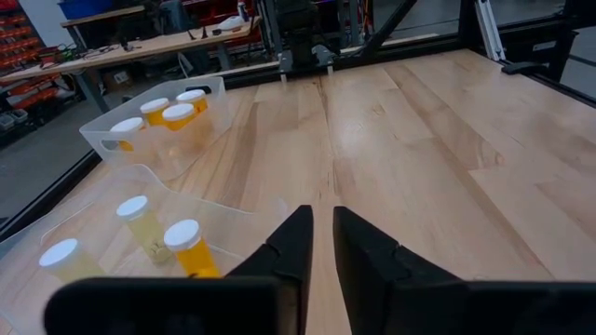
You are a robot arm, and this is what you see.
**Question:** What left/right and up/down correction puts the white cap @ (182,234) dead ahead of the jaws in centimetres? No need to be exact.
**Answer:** 10 centimetres left, 6 centimetres down

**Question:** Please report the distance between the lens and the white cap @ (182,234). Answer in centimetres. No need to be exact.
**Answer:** 22 centimetres

